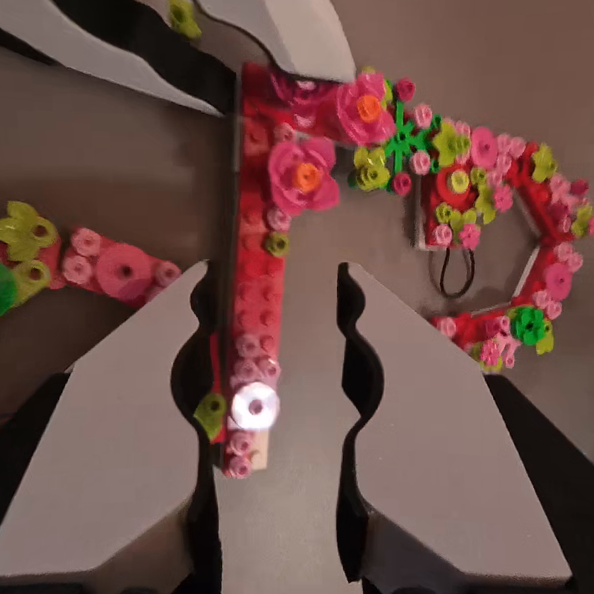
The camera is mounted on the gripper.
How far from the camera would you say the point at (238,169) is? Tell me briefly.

Roughly 16.4 centimeters.

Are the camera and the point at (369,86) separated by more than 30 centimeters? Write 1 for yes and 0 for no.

0

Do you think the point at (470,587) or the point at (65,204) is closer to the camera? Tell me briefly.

The point at (470,587) is closer.

